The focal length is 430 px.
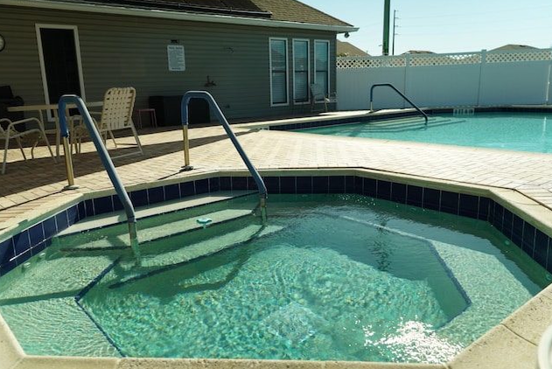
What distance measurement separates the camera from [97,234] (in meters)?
3.57

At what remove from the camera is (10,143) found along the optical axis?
731 cm

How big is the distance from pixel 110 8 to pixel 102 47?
89 centimetres

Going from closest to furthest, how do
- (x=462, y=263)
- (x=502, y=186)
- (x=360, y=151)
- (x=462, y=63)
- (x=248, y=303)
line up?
1. (x=248, y=303)
2. (x=462, y=263)
3. (x=502, y=186)
4. (x=360, y=151)
5. (x=462, y=63)

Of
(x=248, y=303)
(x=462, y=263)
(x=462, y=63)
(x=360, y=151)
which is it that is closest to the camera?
(x=248, y=303)

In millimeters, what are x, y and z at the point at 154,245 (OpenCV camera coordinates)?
(-967, 484, 3413)

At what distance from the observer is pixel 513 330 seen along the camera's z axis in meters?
1.67

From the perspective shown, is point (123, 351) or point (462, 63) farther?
point (462, 63)

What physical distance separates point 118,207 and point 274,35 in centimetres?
929

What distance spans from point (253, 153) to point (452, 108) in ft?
32.1

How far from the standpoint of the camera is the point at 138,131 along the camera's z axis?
8.94 meters

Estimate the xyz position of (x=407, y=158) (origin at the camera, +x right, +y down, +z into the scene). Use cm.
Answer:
(159, -31, 520)

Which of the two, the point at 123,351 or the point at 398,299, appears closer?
the point at 123,351

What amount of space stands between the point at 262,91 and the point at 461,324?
10607mm

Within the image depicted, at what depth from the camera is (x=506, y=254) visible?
313 cm

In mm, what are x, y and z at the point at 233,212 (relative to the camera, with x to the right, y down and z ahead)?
(-418, 269, 4183)

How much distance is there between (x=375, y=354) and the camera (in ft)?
6.56

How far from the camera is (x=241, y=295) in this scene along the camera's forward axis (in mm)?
2603

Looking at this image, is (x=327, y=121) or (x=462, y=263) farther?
(x=327, y=121)

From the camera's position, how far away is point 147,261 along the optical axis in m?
3.14

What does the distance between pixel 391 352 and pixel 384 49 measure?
19.3 metres

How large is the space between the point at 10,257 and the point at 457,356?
9.27ft

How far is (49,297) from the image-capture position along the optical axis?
8.58ft
